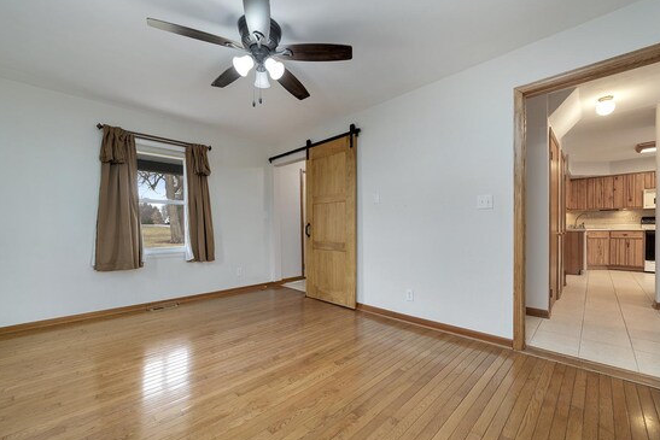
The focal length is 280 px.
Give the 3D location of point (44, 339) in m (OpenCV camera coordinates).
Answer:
(-2.77, 1.17, 2.81)

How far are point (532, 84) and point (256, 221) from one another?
13.5 ft

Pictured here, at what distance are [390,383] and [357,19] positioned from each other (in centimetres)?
256

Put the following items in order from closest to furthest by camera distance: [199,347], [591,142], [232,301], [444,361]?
[444,361]
[199,347]
[232,301]
[591,142]

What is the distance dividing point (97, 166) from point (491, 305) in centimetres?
459

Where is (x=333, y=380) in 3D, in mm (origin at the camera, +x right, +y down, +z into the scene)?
(33, 1112, 1872)

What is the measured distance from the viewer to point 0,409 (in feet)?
5.64

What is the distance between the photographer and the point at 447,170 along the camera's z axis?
2.70m

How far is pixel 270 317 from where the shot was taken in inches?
129

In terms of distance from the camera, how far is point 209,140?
4.42 metres

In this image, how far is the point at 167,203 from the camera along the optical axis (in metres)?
4.08

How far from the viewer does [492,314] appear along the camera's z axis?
7.72 ft

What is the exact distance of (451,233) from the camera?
2642 millimetres

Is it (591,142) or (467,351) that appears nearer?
(467,351)

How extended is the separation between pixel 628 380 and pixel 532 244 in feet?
5.41

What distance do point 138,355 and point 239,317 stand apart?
3.51 ft

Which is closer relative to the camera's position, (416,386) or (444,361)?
(416,386)

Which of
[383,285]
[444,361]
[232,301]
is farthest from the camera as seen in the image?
[232,301]

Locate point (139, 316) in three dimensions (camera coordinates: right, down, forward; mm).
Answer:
(-2309, 1192, 3476)

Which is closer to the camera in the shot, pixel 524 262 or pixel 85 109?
pixel 524 262

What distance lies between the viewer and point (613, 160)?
20.4 feet

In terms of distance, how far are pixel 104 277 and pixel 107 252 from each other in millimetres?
352

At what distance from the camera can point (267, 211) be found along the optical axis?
507cm
